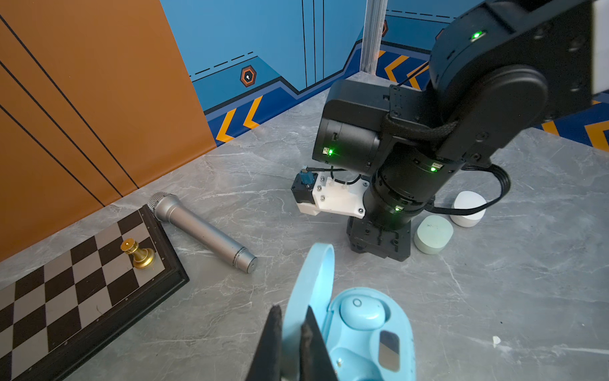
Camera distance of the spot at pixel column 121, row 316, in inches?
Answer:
Roughly 11.2 inches.
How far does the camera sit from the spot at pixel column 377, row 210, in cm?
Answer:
Roughly 25.1 centimetres.
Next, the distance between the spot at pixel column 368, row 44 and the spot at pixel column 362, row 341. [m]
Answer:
Roughly 0.860 metres.
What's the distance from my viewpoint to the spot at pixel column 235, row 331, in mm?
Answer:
Roughly 290 millimetres.
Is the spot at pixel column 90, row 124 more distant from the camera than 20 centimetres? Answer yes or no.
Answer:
Yes.
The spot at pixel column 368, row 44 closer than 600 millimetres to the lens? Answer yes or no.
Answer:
No.
